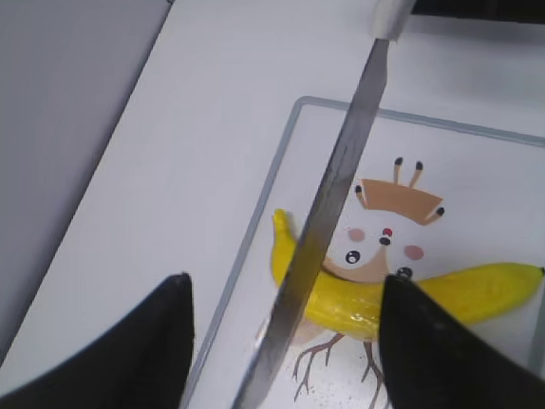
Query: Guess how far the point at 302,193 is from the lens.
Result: 15.4 inches
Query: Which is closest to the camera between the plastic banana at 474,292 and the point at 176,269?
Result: the plastic banana at 474,292
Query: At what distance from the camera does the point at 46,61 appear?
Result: 15.8 inches
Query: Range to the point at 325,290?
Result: 12.8 inches
